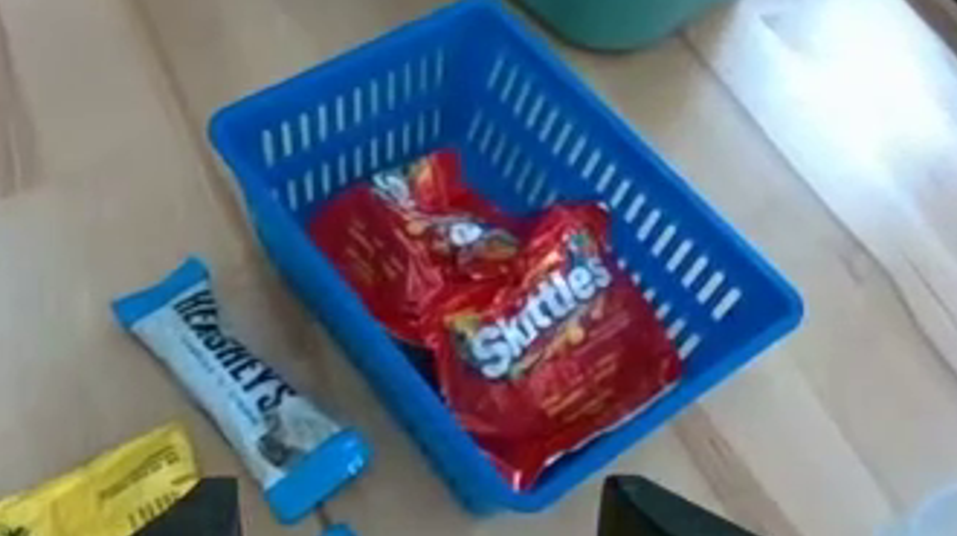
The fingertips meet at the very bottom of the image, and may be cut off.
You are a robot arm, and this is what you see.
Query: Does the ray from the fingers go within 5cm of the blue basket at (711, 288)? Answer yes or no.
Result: No
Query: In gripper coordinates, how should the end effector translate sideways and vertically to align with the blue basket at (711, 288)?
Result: Right by 9.8cm; down by 2.4cm
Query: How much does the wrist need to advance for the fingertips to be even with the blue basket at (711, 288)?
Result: About 18.5cm
